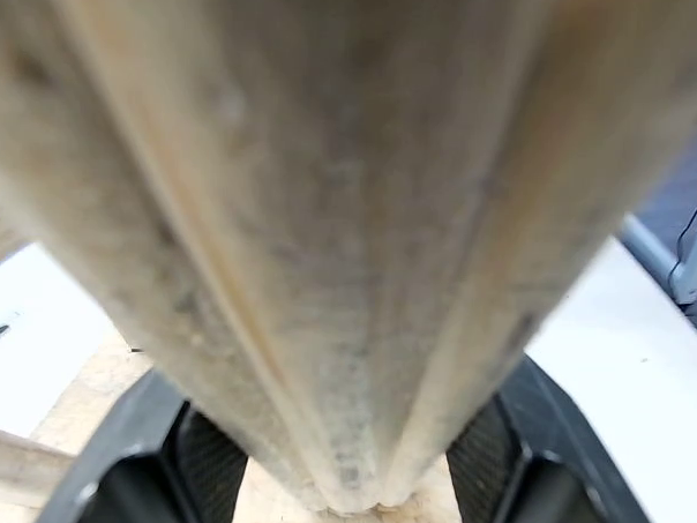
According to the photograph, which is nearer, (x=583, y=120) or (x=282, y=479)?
(x=583, y=120)

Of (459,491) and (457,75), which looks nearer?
(457,75)

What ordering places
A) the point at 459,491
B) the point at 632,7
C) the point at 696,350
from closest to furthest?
the point at 632,7 < the point at 459,491 < the point at 696,350

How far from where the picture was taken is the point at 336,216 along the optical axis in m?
0.038

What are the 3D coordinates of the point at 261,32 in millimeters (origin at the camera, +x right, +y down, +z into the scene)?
(-7, -19, 30)

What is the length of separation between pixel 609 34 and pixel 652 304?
0.786 feet

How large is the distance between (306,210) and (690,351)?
23.3 centimetres

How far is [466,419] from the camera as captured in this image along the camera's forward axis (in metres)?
0.064

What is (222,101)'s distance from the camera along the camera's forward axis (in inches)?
1.30

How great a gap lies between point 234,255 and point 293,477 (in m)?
0.057

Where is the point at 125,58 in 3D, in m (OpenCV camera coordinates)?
(-0.020, -0.018, 0.032)

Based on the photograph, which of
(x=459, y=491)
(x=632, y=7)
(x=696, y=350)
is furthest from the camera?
(x=696, y=350)

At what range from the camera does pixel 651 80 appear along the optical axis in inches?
1.29

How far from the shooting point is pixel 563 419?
5.7 centimetres

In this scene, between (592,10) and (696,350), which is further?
(696,350)

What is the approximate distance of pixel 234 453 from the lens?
69 mm

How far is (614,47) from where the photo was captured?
0.103 feet

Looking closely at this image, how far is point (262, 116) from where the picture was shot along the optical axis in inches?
1.32

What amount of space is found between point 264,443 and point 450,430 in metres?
0.035

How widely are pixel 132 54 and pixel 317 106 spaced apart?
0.055 ft

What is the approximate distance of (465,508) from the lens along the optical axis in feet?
0.216

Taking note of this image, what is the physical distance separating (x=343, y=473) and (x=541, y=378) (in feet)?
0.144

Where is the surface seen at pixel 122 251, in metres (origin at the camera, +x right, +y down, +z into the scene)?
(-0.026, -0.001, 0.041)
